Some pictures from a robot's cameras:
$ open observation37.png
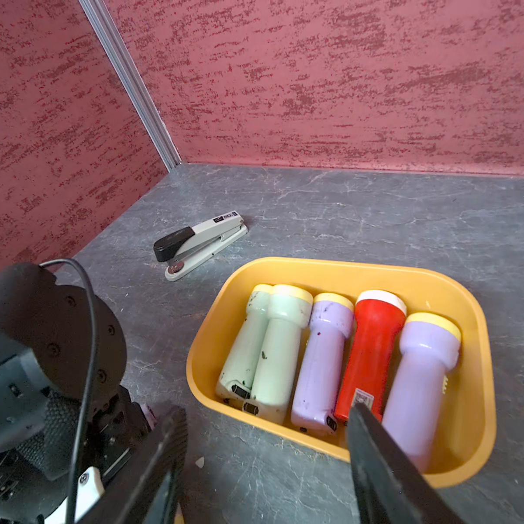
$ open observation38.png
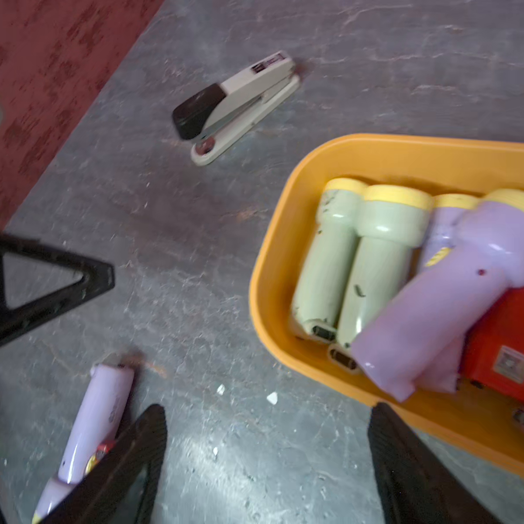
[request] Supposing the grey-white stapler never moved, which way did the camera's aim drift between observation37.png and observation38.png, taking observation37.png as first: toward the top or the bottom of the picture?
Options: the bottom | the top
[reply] the bottom
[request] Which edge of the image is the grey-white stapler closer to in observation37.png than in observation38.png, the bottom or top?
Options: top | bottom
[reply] bottom
